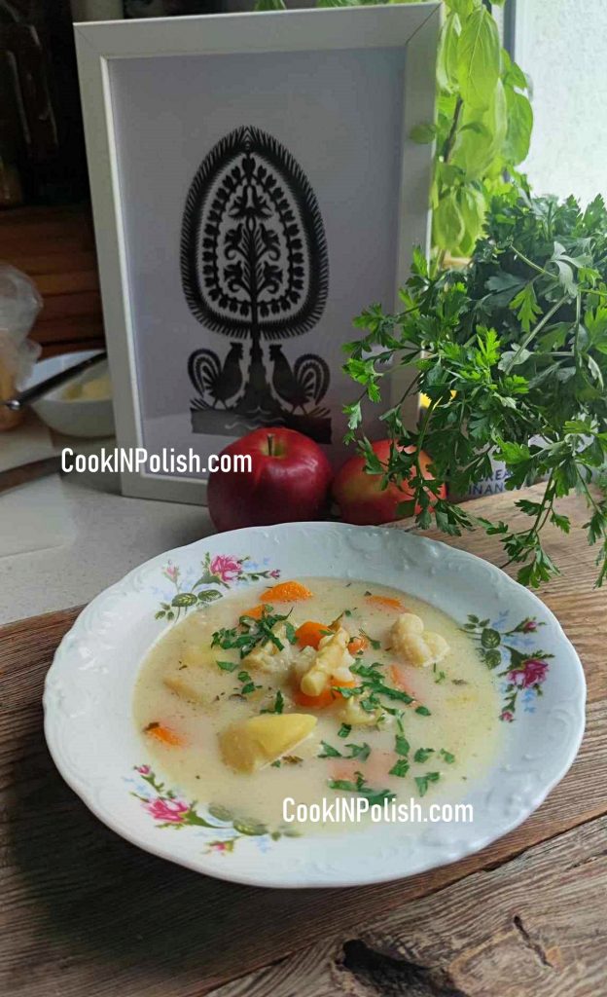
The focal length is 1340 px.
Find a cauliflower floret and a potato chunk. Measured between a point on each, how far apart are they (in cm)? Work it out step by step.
Cauliflower floret: at (329, 663), depth ~ 58.0 cm
Potato chunk: at (264, 739), depth ~ 54.7 cm
Offset across the image ~ 3.8 cm
Depth offset = 58.0 - 54.7 = 3.3 cm
Distance = sqrt(offset across the image**2 + depth offset**2) = sqrt(3.8**2 + 3.3**2) = 5.0 cm
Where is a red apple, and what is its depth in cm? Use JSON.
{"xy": [270, 482], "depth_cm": 74.9}
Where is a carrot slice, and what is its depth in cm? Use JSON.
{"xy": [323, 696], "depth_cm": 57.1}
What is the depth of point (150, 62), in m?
0.748
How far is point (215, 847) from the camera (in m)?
0.503
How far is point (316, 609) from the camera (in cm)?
64.4
